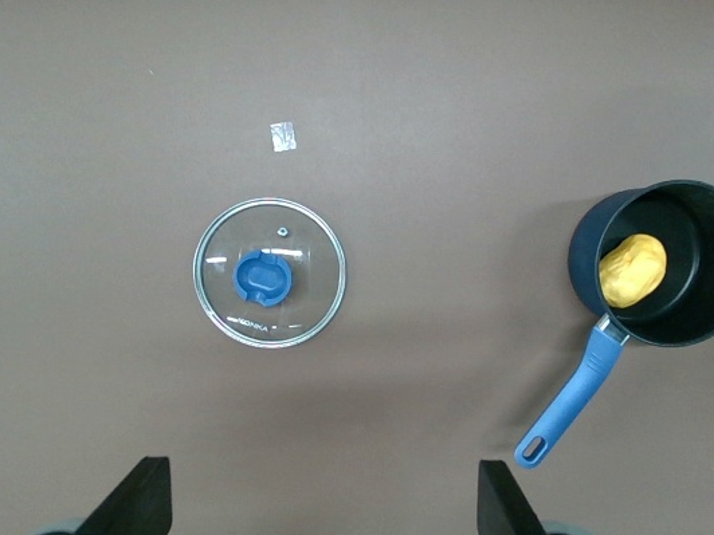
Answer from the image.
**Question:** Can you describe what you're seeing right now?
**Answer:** I see a grey-brown surface with a clear lid that has a blue knob, a blue-handled saucepan holding something yellow, and a small silvery piece of tape or foil, with my gripper's dark fingers at the bottom edge.

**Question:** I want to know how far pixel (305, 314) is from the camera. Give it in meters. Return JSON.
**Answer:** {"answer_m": 0.600}

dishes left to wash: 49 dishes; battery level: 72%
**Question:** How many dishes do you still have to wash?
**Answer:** I still have 49 dishes left to wash.

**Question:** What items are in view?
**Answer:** A lid, a saucepan, a yellow lump, a silvery patch and two gripper fingers.

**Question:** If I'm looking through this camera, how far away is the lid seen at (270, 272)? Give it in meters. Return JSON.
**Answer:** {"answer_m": 0.543}

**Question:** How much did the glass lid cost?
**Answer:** I can't tell the lid's price from a photo.

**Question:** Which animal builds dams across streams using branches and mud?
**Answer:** The beaver.

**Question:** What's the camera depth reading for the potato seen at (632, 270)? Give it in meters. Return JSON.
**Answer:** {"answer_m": 0.552}

